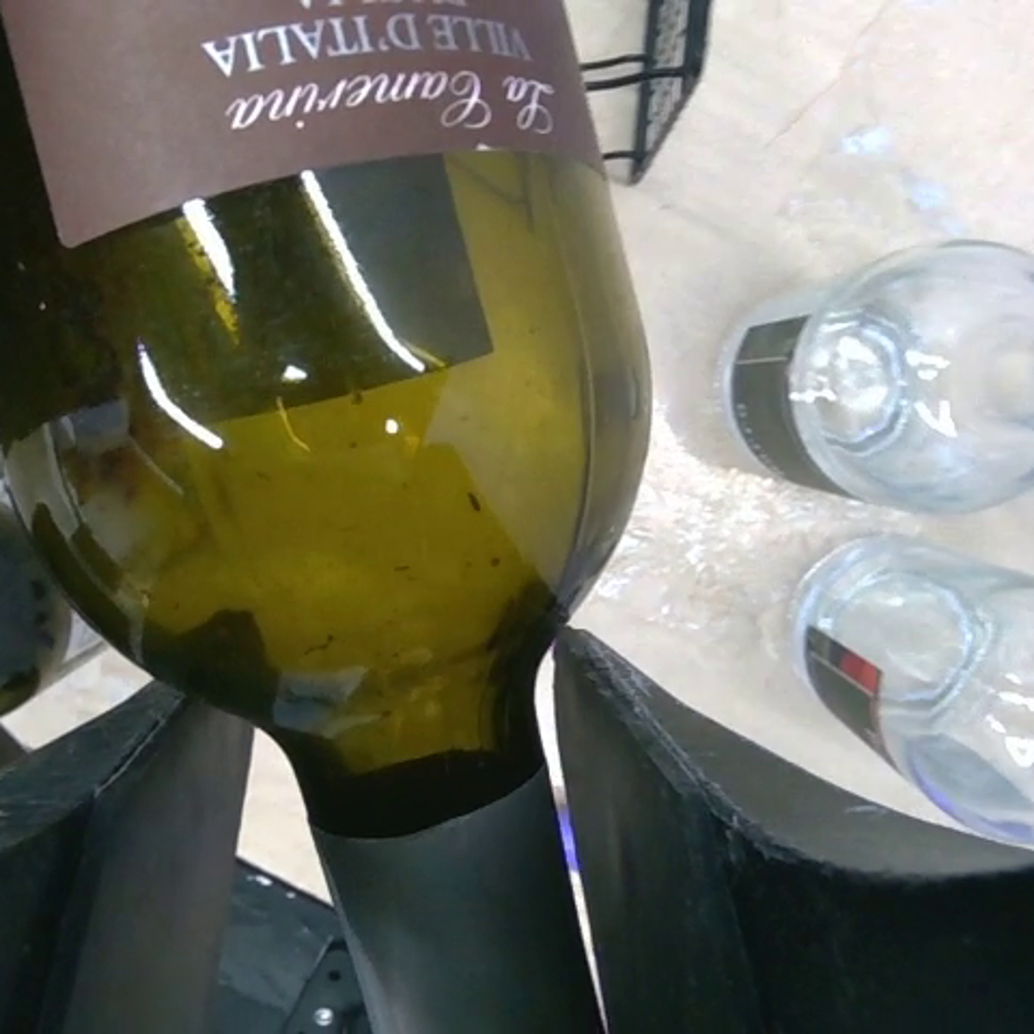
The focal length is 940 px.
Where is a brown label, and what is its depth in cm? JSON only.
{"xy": [194, 98], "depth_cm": 8.4}
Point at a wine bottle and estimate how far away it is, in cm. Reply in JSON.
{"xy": [270, 192], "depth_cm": 8.4}
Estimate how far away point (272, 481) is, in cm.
9.0
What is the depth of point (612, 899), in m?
0.103
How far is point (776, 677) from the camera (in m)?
0.461
